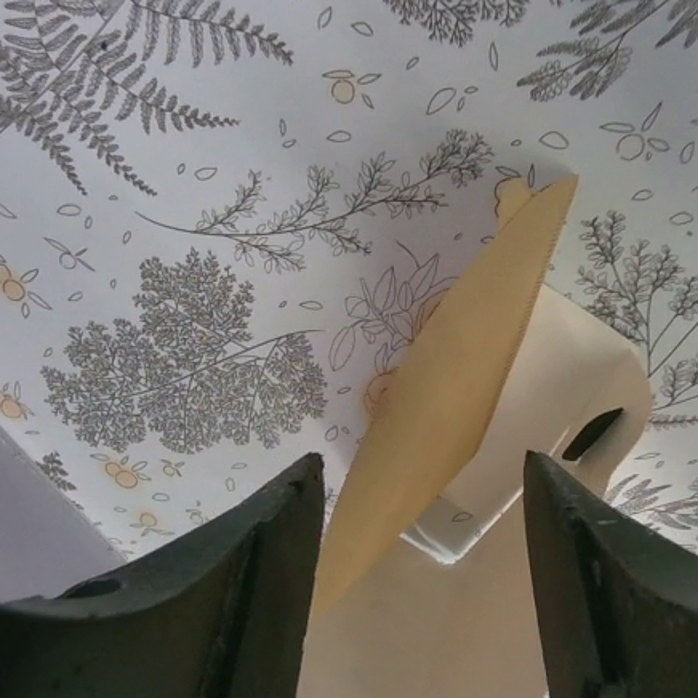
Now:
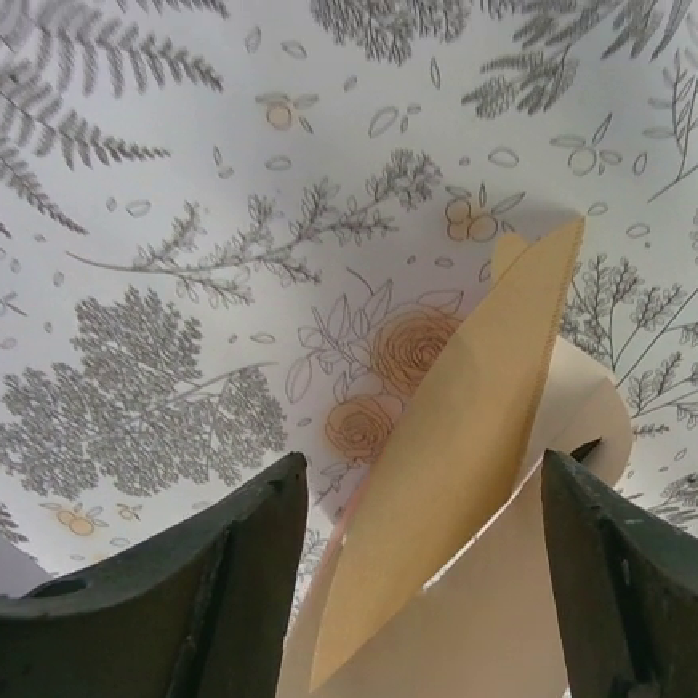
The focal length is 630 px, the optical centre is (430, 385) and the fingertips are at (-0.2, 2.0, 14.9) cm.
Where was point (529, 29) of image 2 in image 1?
[586, 16]
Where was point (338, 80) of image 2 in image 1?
[401, 59]
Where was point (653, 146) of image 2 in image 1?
out of view
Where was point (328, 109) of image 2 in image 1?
[390, 87]
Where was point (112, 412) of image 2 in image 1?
[165, 369]
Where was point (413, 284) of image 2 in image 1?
[459, 259]
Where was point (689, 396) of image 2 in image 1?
out of view
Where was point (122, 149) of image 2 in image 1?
[195, 117]
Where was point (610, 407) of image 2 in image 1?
[631, 387]
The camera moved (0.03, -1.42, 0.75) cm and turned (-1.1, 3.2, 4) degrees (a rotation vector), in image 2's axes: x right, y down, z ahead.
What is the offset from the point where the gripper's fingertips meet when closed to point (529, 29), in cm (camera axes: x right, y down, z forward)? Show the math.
In image 1: (586, 16)
Lens distortion: small
Without the rotation = (586, 16) rotated by (1.1, -3.2, -4) degrees = (524, -5)
Disparity in y = -5 − 29 = -34 px
Pixels from centre = -5 − 385 = -390 px
Depth = (focal length × move down − pixels from centre × move ahead) ÷ disparity = (630 × (-1.42) − (-390) × 0.75) ÷ (-34) = (-894.6 − (-292.5)) ÷ (-34) = -602.1 ÷ (-34) = 17.7 cm
Right of the camera = (x − centre x) × depth ÷ focal length = (529 − 430) × 17.7 ÷ 630 = 2.8 cm
Down from the camera = (y − centre y) × depth ÷ focal length = (29 − 385) × 17.7 ÷ 630 = -10.0 cm
Offset = (right, down, depth) − fingertips = (2.8, -10.0, 17.7) − (-0.2, 2.0, 14.9) = (3.0, -12.0, 2.8) cm
Between the fingers? no
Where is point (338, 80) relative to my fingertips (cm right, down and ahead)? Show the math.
In image 1: (401, 59)
Lens distortion: small
Without the rotation = (401, 59) rotated by (1.1, -3.2, -4) degrees = (342, 46)
Disparity in y = 46 − 80 = -34 px
Pixels from centre = 46 − 385 = -339 px
Depth = (focal length × move down − pixels from centre × move ahead) ÷ disparity = (630 × (-1.42) − (-339) × 0.75) ÷ (-34) = (-894.6 − (-254.25)) ÷ (-34) = -640.35 ÷ (-34) = 18.8 cm
Right of the camera = (x − centre x) × depth ÷ focal length = (338 − 430) × 18.8 ÷ 630 = -2.7 cm
Down from the camera = (y − centre y) × depth ÷ focal length = (80 − 385) × 18.8 ÷ 630 = -9.1 cm
Offset = (right, down, depth) − fingertips = (-2.7, -9.1, 18.8) − (-0.2, 2.0, 14.9) = (-2.5, -11.1, 3.9) cm
Between the fingers? no
